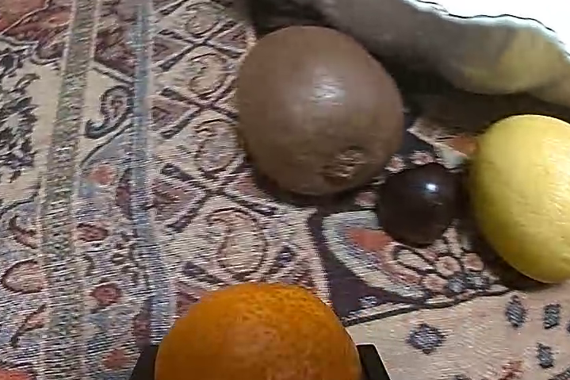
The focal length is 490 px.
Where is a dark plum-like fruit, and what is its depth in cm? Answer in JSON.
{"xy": [421, 204], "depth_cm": 15.5}
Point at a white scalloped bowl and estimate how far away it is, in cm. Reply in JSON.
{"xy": [431, 12], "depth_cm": 14.5}
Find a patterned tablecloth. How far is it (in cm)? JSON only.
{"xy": [11, 186], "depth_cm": 17.0}
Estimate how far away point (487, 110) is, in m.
0.20
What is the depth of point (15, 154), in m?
0.18
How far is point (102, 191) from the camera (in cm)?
17.2
